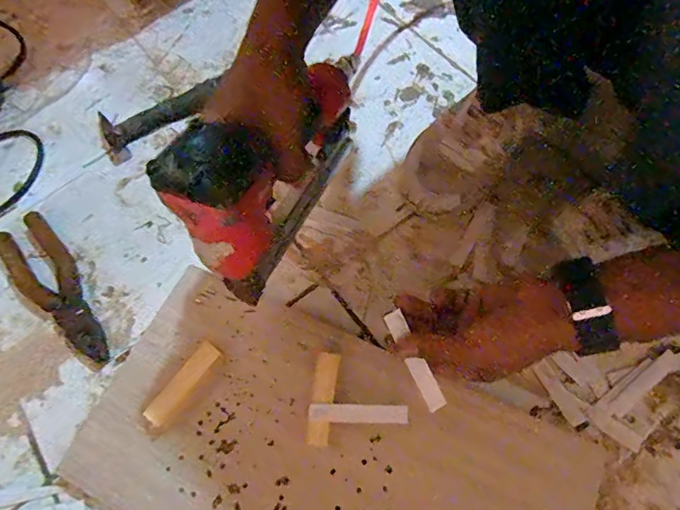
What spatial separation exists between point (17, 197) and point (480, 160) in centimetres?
52.2

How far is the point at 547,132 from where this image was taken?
1.276 feet

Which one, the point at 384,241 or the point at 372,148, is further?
the point at 372,148

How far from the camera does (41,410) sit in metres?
0.455

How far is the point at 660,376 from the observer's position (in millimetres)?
396

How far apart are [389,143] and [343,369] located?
0.267 meters

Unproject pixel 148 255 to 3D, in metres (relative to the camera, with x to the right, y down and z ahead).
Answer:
(-0.205, 0.000, 0.510)

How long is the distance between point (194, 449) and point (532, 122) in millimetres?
410

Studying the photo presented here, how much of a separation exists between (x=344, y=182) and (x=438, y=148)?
0.383 feet

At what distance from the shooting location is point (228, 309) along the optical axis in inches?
17.71

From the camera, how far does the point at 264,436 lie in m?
0.401

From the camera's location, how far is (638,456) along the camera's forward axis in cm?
38.0

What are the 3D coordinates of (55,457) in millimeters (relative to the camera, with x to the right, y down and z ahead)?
(-255, 183, 435)

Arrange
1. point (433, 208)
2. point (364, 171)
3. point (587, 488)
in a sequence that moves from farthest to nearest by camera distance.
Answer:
point (364, 171) > point (433, 208) > point (587, 488)

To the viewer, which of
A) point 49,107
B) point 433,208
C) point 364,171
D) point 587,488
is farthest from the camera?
point 49,107

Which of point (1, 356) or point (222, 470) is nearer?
point (222, 470)

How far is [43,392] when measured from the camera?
18.12 inches

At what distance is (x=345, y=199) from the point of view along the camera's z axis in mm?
512

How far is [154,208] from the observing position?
1.736 ft

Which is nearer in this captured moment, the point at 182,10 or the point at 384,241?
the point at 384,241

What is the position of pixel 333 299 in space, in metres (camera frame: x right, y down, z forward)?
(-0.004, 0.044, 0.457)

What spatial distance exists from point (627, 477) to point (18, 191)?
697 millimetres

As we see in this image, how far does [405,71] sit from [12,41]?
54.6 centimetres
